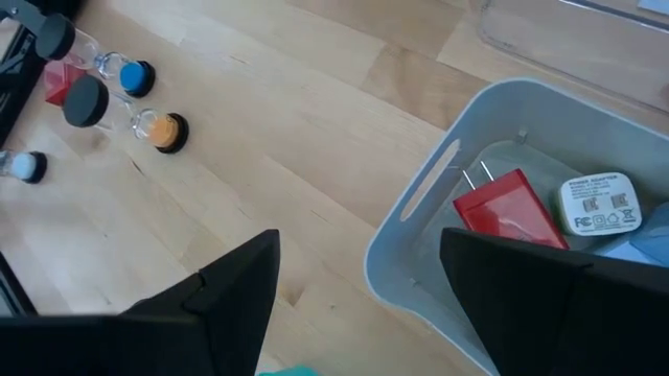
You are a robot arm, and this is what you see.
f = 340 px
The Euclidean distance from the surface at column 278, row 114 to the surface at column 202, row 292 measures 10.9 in.
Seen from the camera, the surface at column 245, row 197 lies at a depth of 12.8 in.
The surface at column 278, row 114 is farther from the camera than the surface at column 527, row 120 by 4.8 in.
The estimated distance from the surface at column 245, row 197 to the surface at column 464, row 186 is 7.7 in.
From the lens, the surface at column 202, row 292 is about 2.5 in away.
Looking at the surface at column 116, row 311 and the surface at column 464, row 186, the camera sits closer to the surface at column 464, row 186.
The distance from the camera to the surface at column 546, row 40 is 9.5 in.
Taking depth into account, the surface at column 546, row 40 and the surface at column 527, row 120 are 3.3 in apart.
